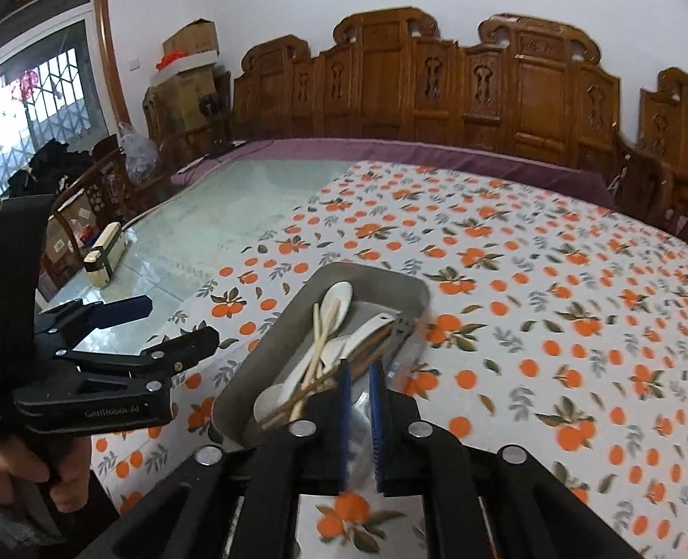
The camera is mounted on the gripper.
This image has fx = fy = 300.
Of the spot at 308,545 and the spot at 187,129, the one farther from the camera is the spot at 187,129.
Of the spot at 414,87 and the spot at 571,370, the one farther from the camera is the spot at 414,87.
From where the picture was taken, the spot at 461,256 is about 38.6 centimeters away.
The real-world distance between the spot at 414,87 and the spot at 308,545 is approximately 145.2 centimeters.
